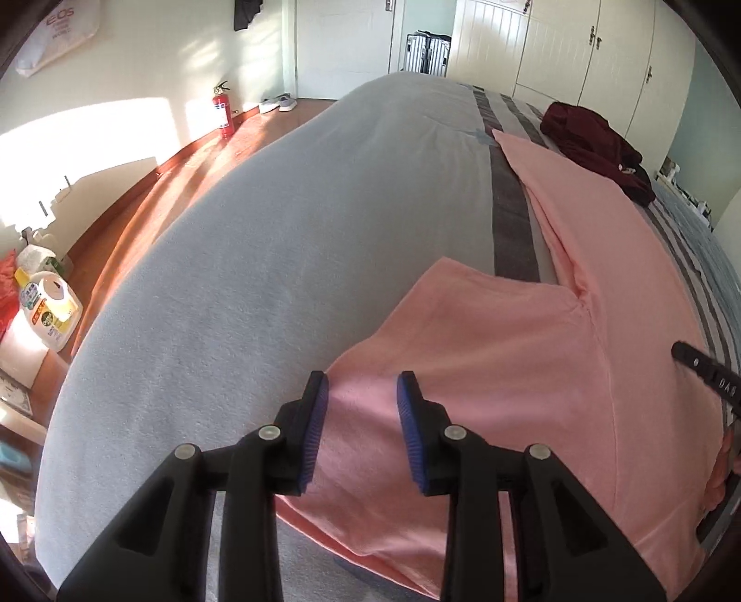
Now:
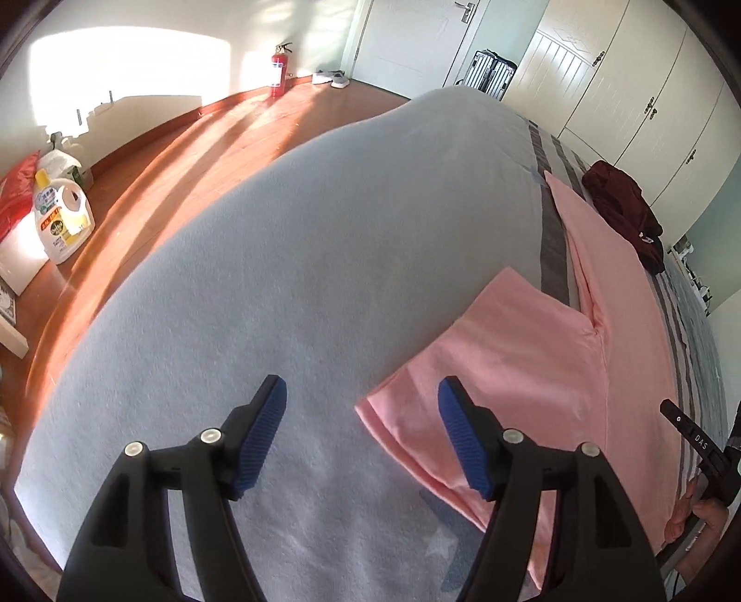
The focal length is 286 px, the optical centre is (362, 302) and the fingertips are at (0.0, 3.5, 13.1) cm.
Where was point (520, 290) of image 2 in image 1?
[460, 282]
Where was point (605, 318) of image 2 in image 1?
[590, 278]
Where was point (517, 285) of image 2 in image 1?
[455, 277]
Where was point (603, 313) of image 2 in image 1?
[586, 272]
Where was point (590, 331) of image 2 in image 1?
[573, 304]
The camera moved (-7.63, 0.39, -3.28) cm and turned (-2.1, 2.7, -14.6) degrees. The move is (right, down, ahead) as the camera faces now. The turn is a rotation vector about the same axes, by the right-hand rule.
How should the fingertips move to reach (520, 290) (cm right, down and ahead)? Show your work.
In image 1: (460, 282)
Lens distortion: too large to triangulate
Estimated depth ≈ 21.2 cm
Right of the camera ≈ 13.1 cm
Down from the camera ≈ -1.0 cm
From the fingertips = (right, down, depth) - fingertips = (13.1, -1.0, 21.2) - (0.0, 3.5, 13.1) = (13.1, -4.5, 8.1) cm
Would the fingertips close on that exact spot? no
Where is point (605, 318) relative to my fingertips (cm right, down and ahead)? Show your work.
In image 1: (590, 278)
Lens distortion: too large to triangulate
Estimated depth ≈ 21.0 cm
Right of the camera ≈ 24.6 cm
Down from the camera ≈ 1.7 cm
From the fingertips = (right, down, depth) - fingertips = (24.6, 1.7, 21.0) - (0.0, 3.5, 13.1) = (24.6, -1.8, 7.9) cm
Would the fingertips close on that exact spot? no
